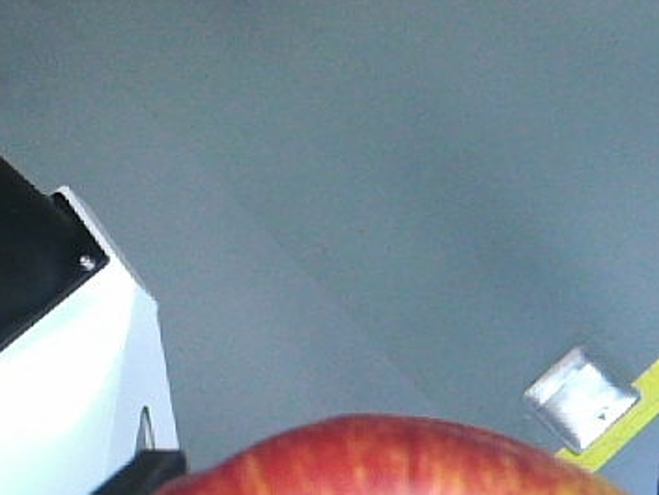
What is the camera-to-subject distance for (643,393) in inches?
44.63

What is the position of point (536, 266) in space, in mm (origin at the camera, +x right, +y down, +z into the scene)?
(300, 27, 1317)

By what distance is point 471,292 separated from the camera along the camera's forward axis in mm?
1336

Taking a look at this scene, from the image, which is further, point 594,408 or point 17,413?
point 594,408

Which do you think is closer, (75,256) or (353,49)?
(75,256)

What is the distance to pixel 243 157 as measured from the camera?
1.729 meters

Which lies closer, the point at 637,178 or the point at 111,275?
the point at 111,275

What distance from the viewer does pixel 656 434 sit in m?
1.095

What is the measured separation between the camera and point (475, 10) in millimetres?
1727

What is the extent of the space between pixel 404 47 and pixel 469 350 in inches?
27.50

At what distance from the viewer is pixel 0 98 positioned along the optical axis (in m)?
2.186

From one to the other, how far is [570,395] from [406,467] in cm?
113.6

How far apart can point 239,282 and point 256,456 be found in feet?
4.738

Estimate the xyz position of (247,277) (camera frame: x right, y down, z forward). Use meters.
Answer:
(-0.133, 0.049, 1.536)

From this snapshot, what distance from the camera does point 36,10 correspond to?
7.827ft

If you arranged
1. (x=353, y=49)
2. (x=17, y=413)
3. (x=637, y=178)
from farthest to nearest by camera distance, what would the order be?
(x=353, y=49), (x=637, y=178), (x=17, y=413)

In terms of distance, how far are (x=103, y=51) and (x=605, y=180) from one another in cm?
124.7

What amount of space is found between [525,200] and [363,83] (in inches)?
18.34

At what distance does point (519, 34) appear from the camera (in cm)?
163.9

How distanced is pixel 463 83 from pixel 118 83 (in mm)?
804

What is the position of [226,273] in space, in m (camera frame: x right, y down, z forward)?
(-0.168, 0.044, 1.562)

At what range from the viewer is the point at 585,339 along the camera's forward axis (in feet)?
3.981

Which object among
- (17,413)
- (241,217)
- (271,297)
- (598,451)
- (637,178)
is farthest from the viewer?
(241,217)
